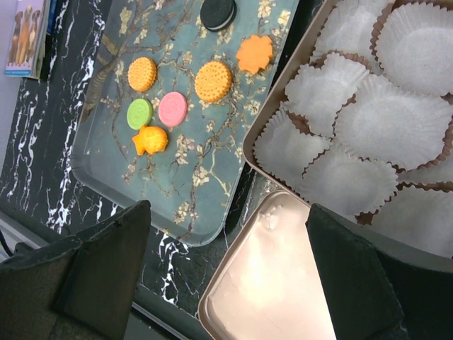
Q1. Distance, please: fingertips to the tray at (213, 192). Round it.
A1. 0.18 m

